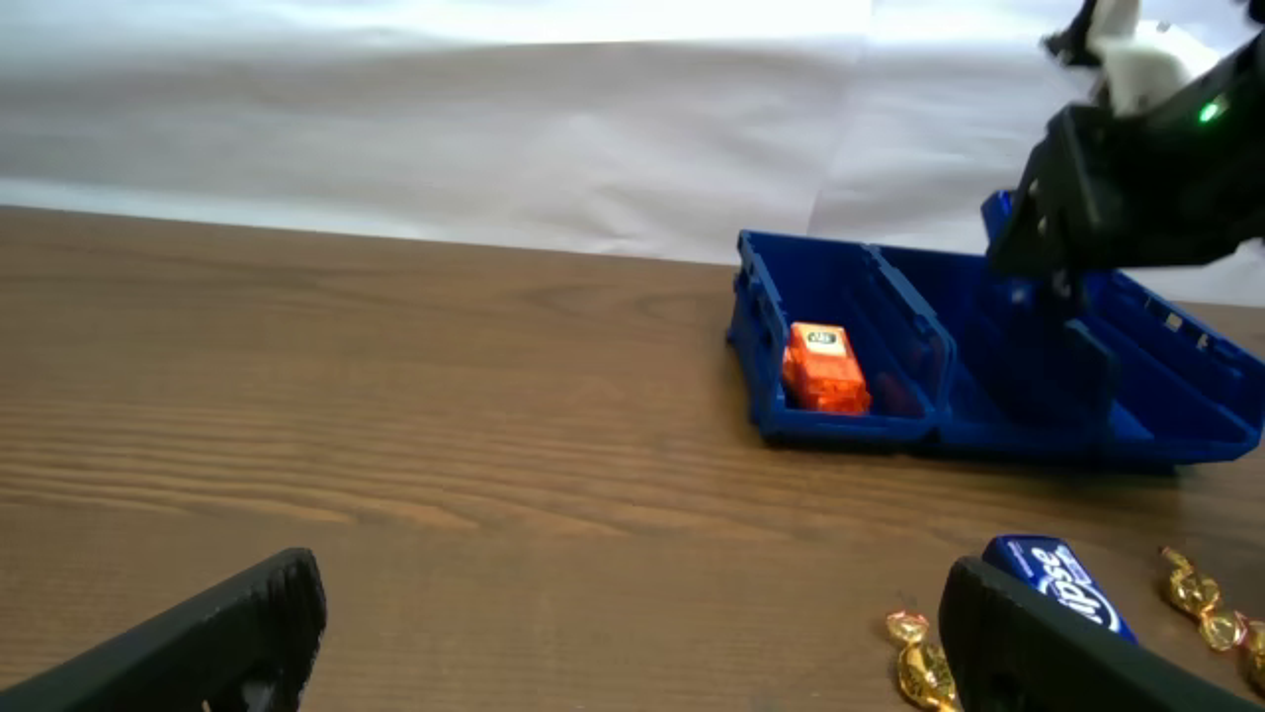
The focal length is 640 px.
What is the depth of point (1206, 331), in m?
0.405
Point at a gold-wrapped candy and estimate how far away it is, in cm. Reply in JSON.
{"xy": [924, 675], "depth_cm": 26.4}
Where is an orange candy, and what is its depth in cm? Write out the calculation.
Position in the image: (823, 376)
Endpoints: (783, 363), (861, 372)
Size in the image = √((861 − 783)² + (372 − 363)²) = 79 px
Actual size ≈ 4.7 cm
Depth = focal length × actual size ÷ size in the image = 640 × 4.7 ÷ 79 = 38.1 cm
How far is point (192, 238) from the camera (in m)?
0.569
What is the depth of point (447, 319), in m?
0.494
